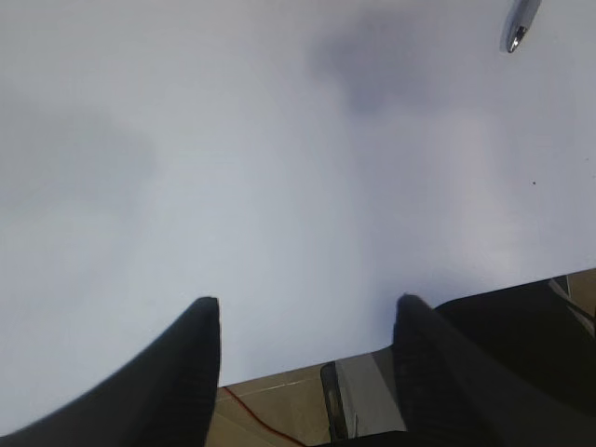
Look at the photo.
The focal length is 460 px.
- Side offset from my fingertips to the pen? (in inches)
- I'd say 5.7 in to the right.
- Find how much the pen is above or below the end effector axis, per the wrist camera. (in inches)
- 3.0 in up.
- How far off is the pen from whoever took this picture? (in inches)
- Around 12.0 in.
